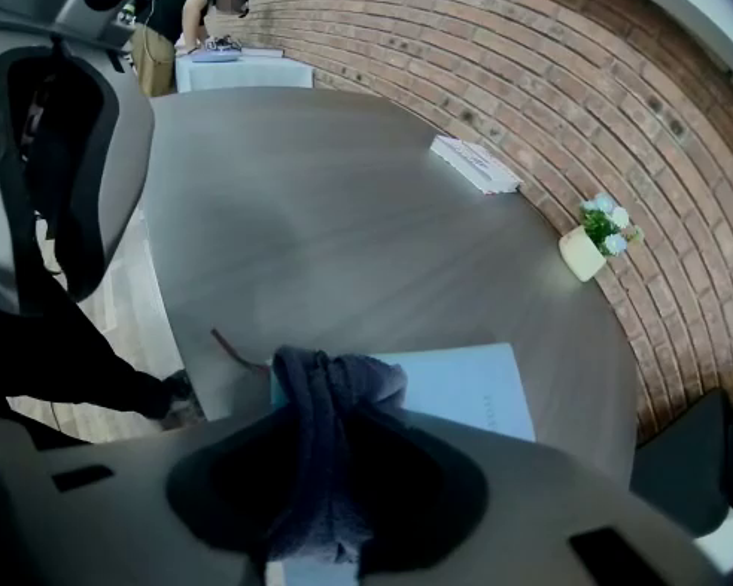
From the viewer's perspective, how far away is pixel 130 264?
0.736m

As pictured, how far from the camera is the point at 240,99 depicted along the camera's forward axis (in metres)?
0.343

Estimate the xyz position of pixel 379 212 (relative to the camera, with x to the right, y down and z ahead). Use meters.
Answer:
(0.016, -0.093, 0.256)

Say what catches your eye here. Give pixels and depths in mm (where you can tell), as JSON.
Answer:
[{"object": "cloth", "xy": [321, 425], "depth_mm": 93}, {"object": "small potted plant", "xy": [595, 246]}, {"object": "person", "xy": [188, 8]}, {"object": "notebook", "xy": [461, 383], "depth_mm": 166}]

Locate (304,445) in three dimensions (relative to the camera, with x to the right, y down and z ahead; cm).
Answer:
(-2.5, 6.7, 8.4)

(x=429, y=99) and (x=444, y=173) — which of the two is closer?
(x=444, y=173)

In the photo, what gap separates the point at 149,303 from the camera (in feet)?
2.318

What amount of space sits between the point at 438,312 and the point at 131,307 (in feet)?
3.832

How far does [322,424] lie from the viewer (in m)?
0.093

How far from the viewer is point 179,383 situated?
0.585m

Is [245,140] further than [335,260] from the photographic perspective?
Yes

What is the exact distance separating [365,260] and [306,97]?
1.753 ft

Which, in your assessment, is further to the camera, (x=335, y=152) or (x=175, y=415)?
(x=175, y=415)

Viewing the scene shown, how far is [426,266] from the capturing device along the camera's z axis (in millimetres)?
235

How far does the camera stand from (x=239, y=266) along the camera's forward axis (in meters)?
0.156

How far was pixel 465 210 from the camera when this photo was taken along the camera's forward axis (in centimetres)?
34.8

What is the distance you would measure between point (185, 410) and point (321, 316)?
869 millimetres

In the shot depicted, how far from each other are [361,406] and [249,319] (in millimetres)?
93
